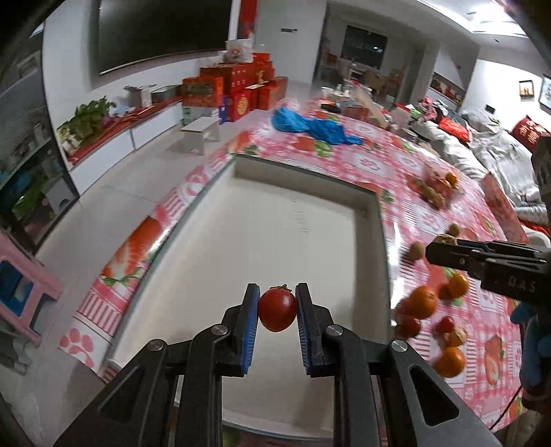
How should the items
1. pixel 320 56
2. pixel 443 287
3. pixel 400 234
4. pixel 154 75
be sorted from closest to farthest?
1. pixel 443 287
2. pixel 400 234
3. pixel 154 75
4. pixel 320 56

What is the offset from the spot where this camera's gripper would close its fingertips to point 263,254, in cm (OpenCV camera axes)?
(-1.4, -1.5, 9.3)

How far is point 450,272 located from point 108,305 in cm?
43.6

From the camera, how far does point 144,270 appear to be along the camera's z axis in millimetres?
185

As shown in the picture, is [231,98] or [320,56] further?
[320,56]

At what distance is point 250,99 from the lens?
1.924m

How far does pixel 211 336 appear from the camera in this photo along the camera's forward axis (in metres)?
0.071

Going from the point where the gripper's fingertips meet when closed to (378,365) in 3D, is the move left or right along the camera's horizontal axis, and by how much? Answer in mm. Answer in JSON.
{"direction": "right", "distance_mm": 36}

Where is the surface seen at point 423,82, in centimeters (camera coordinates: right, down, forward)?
(308.5, -323.7, 279.7)

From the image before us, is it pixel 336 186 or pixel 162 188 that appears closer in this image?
pixel 336 186

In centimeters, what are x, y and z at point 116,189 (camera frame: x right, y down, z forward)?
(-100.4, -28.5, 102.7)

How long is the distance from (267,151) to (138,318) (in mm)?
339

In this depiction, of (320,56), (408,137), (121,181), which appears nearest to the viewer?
(408,137)

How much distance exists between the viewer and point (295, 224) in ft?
0.845

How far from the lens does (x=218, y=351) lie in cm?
6.7

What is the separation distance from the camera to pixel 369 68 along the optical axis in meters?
3.508

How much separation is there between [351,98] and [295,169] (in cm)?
86.5

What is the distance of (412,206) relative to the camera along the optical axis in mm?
332

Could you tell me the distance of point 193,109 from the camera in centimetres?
154.0

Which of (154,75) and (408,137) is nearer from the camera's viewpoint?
(408,137)

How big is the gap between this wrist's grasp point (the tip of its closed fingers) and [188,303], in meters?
0.098

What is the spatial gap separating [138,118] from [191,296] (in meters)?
1.581

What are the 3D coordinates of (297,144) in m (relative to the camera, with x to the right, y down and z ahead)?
(0.040, -0.188, 0.412)

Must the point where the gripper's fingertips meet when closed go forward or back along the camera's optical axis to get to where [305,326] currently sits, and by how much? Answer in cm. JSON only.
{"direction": "back", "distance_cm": 4.9}

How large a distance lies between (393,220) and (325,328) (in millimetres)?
279

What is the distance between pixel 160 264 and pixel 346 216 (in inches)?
9.20

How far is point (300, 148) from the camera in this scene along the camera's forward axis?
0.402m
